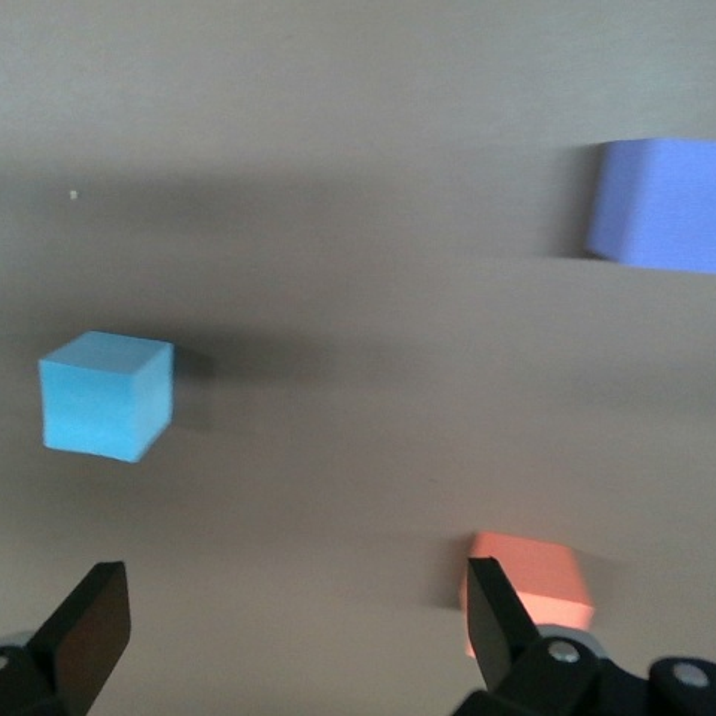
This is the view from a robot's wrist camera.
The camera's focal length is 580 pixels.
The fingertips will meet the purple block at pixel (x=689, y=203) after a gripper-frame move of 177 millimetres right, 120 millimetres up and 116 millimetres forward.
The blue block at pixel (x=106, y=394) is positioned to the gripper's left.
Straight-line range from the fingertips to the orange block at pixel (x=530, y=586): 259 millimetres.
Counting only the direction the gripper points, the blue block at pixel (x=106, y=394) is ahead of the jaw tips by 183 millimetres.
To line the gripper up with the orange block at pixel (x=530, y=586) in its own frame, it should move 137 millimetres right and 109 millimetres down.
